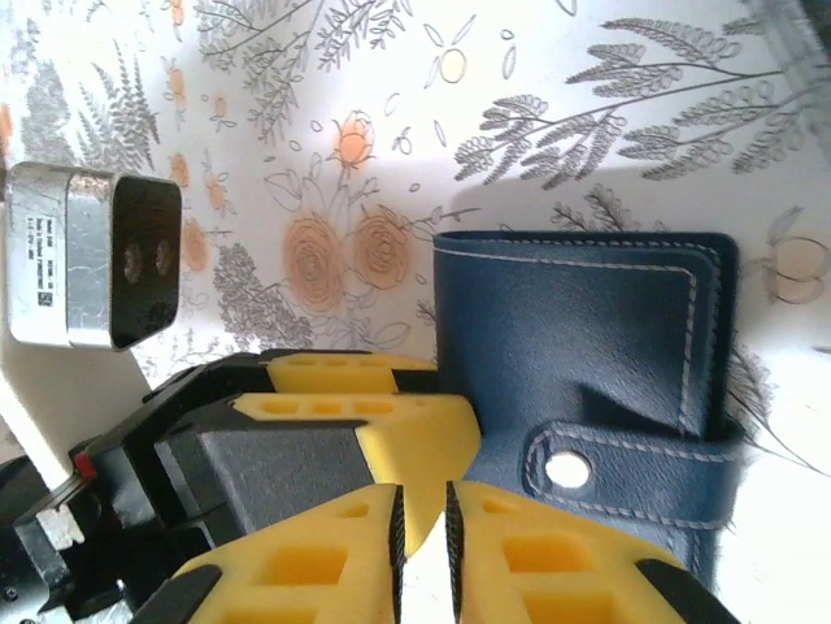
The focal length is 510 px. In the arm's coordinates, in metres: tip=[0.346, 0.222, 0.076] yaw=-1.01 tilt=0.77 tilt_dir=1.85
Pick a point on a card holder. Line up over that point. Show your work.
Card holder: at (584, 343)
Spot straight below the gripper: (549, 419)
Offset right in the image ≈ 0.007 m
Offset up in the image ≈ 0.022 m
Image right, in the arm's axes = (cos(yaw), sin(yaw)) = (cos(-1.01), sin(-1.01)) = (0.532, -0.847)
Image up, in the arm's axes = (-sin(yaw), cos(yaw)) = (0.847, 0.532)
Move = offset right * image right + offset up * image up = 0.007 * (0.532, -0.847) + 0.022 * (0.847, 0.532) = (0.022, 0.006) m
Goal = tip + move = (0.346, 0.222) + (0.022, 0.006) = (0.368, 0.228) m
Length of the move = sqrt(0.022^2 + 0.006^2) = 0.023 m
Lined up before the move (within 0.02 m)? 0.023 >= 0.02, so no
